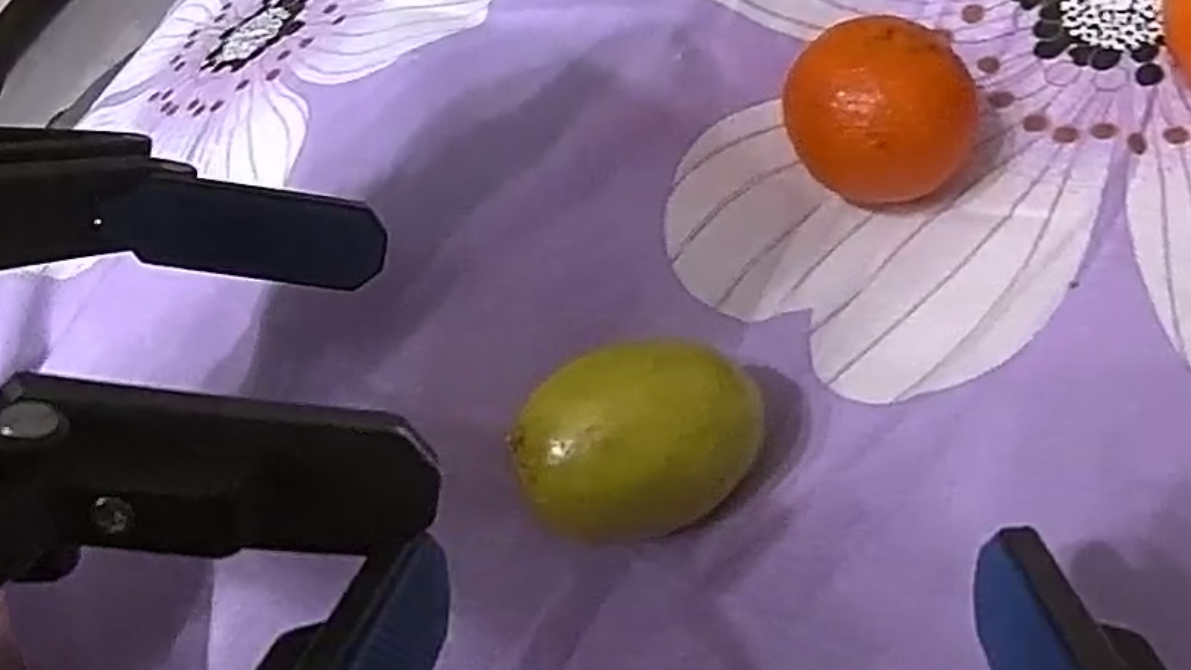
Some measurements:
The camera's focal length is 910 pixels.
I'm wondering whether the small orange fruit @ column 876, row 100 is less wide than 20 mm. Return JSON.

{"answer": false}

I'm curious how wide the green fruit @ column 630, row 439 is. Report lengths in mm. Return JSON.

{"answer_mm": 44}

